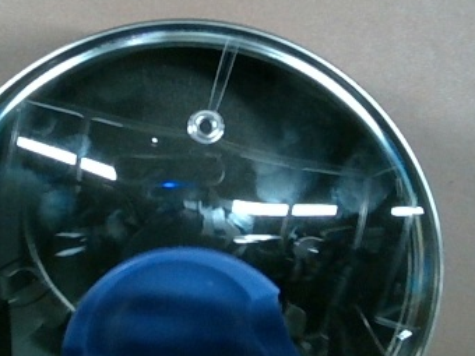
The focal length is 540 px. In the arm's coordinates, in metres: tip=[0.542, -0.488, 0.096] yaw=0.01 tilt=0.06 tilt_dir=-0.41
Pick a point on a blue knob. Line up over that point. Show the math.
Blue knob: at (179, 355)
Going straight down, the gripper lands at: (170, 334)
Error right in the picture ≈ 0.003 m
Error up in the picture ≈ 0.009 m (measured in the arm's xy plane; from this camera angle, the point appears below the landing spot)
Picture right, in the arm's axes = (cos(yaw), sin(yaw)) = (cos(0.01), sin(0.01)) = (1.000, 0.010)
Picture up, in the arm's axes = (-sin(yaw), cos(yaw)) = (-0.010, 1.000)
Move = error right × picture right + error up × picture up = 0.003 × (1.000, 0.010) + 0.009 × (-0.010, 1.000) = (0.003, 0.009) m
Goal = tip + move = (0.542, -0.488) + (0.003, 0.009) = (0.545, -0.479) m
Length of the move = √(0.003² + 0.009²) = 0.009 m
Lined up to begin with (within 0.02 m)? 0.009 < 0.02, so yes
